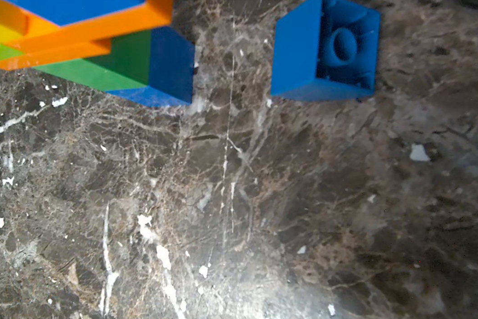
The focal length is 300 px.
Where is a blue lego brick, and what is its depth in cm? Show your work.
Position in the image: (327, 42)
Edge pixels: (275, 43), (377, 52)
Span in the image = √((377 - 275)² + (52 - 43)²) = 102 px
True span ≈ 4.2 cm
Depth = focal length · true span / span in the image = 300 · 4.2 / 102 = 12.4 cm
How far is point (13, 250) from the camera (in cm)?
26.9
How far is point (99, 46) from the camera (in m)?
0.099
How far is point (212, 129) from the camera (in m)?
0.171
